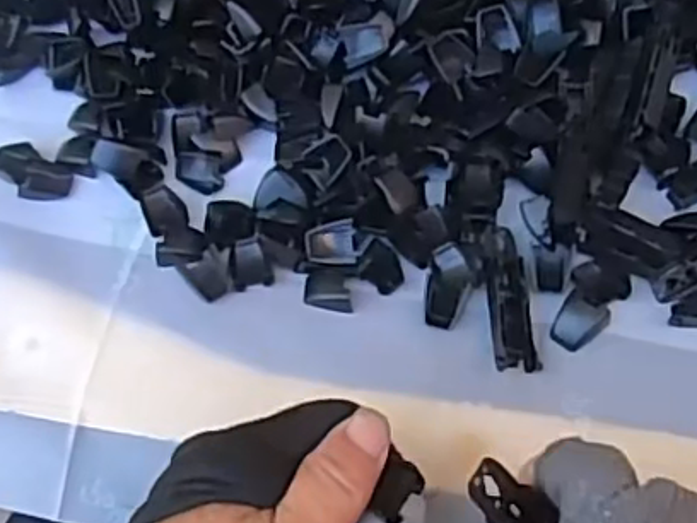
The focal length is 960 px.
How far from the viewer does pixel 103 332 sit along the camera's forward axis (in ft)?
1.348

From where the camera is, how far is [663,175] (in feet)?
1.426

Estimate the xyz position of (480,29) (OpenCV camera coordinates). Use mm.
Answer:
(61, -107, 445)

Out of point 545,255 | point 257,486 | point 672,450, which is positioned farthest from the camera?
point 545,255

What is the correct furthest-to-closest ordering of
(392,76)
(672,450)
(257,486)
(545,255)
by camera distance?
1. (392,76)
2. (545,255)
3. (672,450)
4. (257,486)

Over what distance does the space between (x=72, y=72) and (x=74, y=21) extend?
2.8cm

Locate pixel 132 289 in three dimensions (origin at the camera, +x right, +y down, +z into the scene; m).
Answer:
(-0.094, 0.012, 0.419)

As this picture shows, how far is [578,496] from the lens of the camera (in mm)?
279

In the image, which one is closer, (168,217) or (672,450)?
(672,450)

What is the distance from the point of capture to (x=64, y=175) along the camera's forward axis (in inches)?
17.76

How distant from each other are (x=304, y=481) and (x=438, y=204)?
0.537 feet

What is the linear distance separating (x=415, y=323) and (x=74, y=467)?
0.505ft

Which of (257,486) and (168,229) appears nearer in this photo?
(257,486)

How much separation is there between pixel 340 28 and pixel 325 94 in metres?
0.033

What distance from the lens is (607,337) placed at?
0.399m

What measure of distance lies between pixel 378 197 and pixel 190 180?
0.089m

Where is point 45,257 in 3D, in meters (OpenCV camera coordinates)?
(-0.136, -0.002, 0.430)

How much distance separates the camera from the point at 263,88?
1.493ft

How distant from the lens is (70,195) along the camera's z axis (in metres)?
0.446

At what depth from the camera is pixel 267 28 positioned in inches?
18.31

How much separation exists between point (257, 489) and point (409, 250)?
15.7 centimetres

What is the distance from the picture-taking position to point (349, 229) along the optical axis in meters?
0.416

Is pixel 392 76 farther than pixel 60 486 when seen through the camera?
Yes
